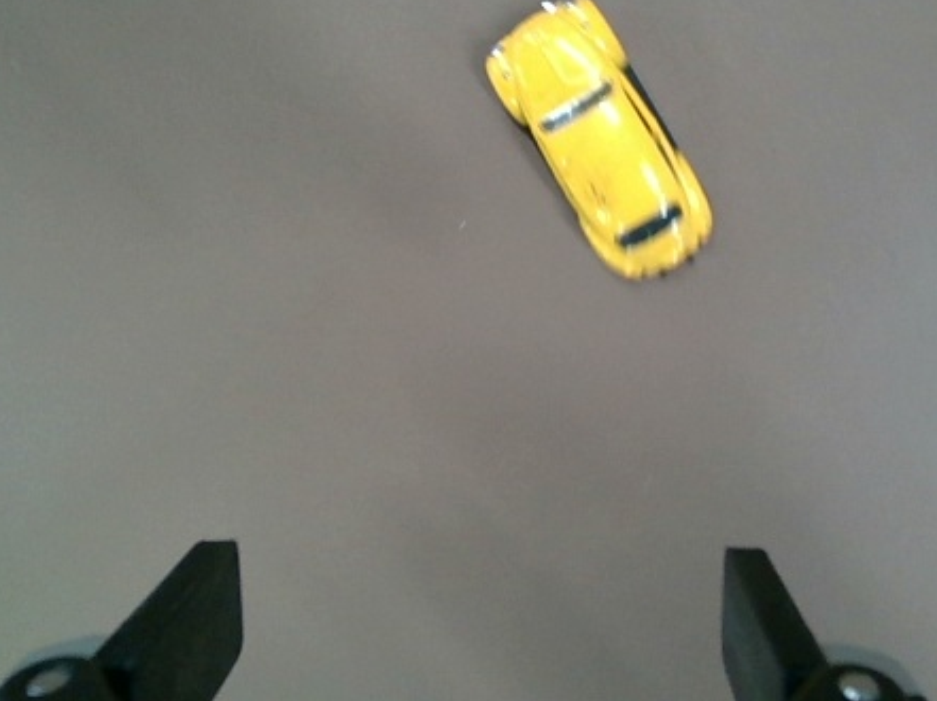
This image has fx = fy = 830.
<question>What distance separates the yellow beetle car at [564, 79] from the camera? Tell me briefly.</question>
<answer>Somewhere near 11.4 inches.</answer>
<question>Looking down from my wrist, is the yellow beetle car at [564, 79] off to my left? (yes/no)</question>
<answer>No</answer>
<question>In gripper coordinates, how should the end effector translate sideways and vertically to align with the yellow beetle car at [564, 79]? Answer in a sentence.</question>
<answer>It's 0.8 inches to the right and 4.3 inches up.</answer>
